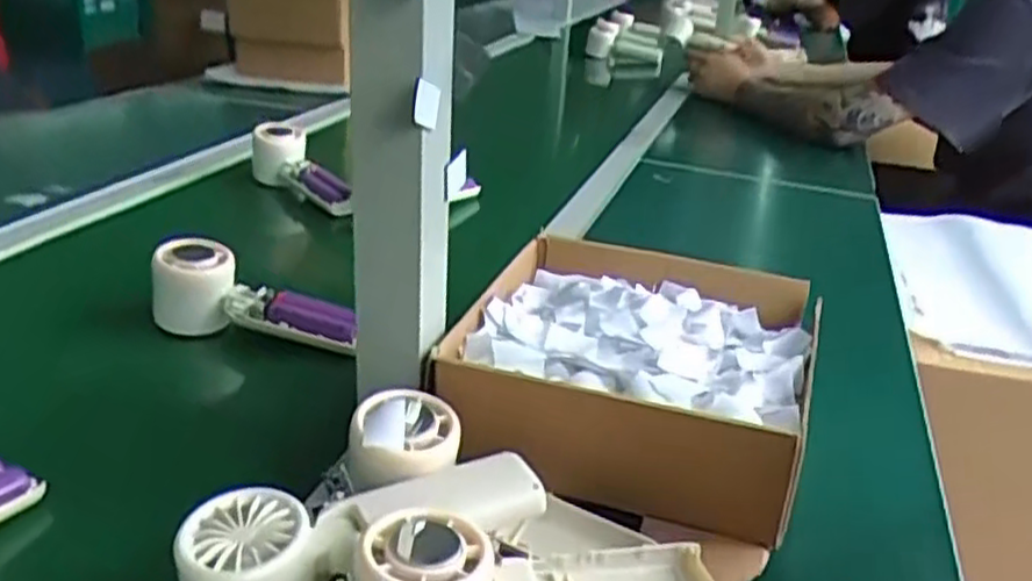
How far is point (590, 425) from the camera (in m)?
0.506
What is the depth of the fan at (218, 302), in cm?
62.0
